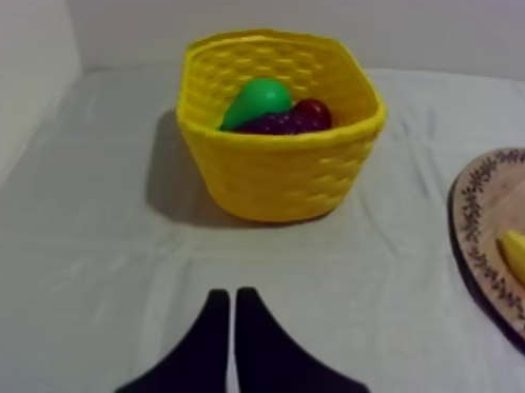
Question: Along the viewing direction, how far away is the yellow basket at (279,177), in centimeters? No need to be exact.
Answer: 34 centimeters

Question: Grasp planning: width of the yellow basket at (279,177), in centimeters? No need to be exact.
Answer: 17 centimeters

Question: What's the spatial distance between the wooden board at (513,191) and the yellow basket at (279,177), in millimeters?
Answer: 288 millimeters

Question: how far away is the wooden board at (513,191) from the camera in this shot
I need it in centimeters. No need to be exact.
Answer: 38 centimeters

